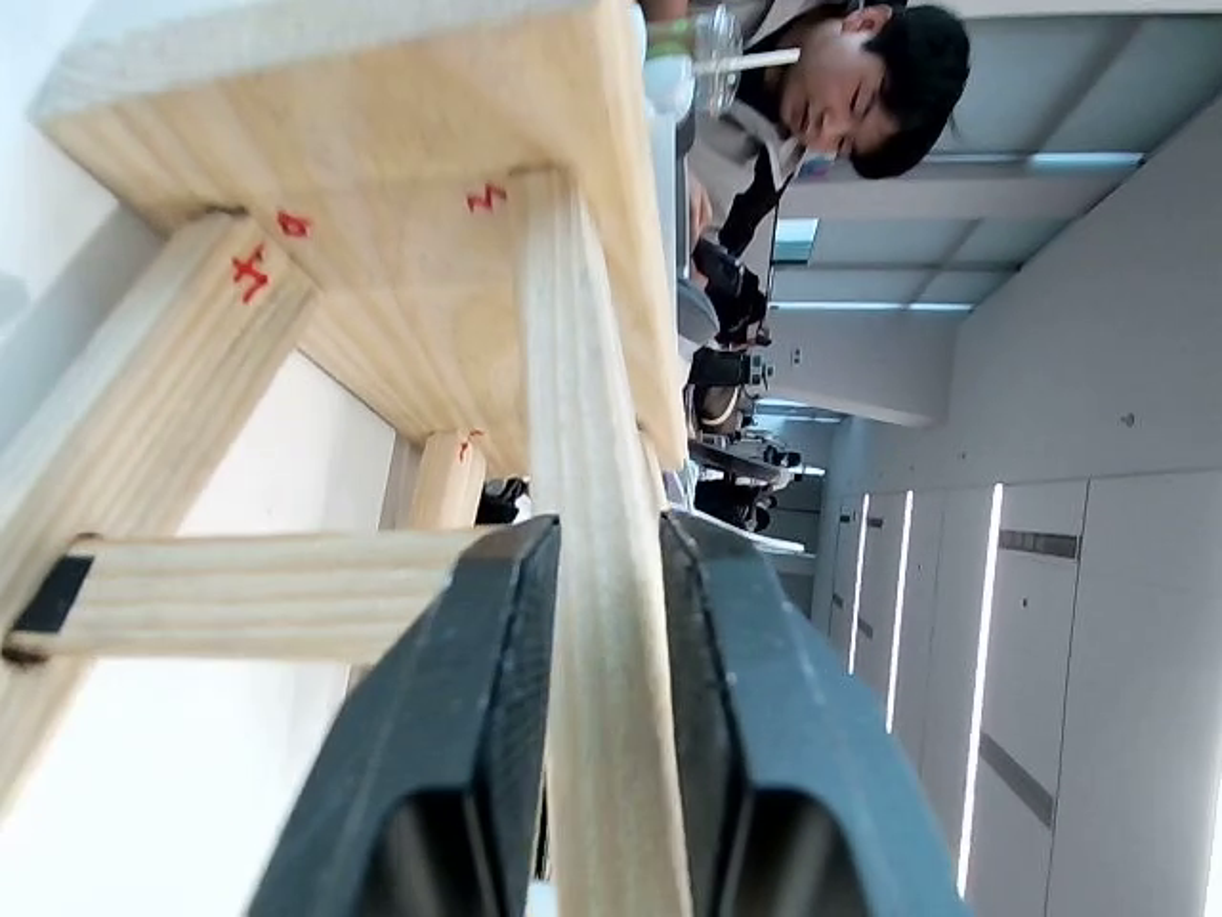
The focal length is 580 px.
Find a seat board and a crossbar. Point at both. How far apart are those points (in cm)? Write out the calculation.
Seat board: at (365, 115), depth ~ 14.8 cm
Crossbar: at (247, 595), depth ~ 14.4 cm
Offset in the image plane ~ 12.4 cm
Depth offset = 14.8 - 14.4 = 0.4 cm
Straight-line distance = sqrt(offset in the image plane**2 + depth offset**2) = sqrt(12.4**2 + 0.4**2) = 12.4 cm
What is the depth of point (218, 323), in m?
0.183
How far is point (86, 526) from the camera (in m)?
0.152
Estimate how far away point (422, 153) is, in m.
0.158
